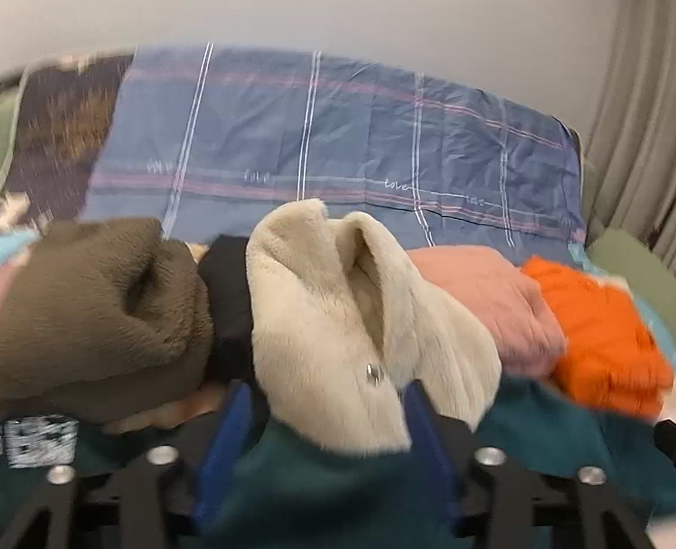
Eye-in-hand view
Query: Which one is less deep in the scene, the point at column 340, row 530 or the point at column 334, row 288?
Result: The point at column 340, row 530.
Query: What distance separates the brown fleece garment from the camera? Don't guess: give "null" if it isn't shown.
Result: 237 millimetres.
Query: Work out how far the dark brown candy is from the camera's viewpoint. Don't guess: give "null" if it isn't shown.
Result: null
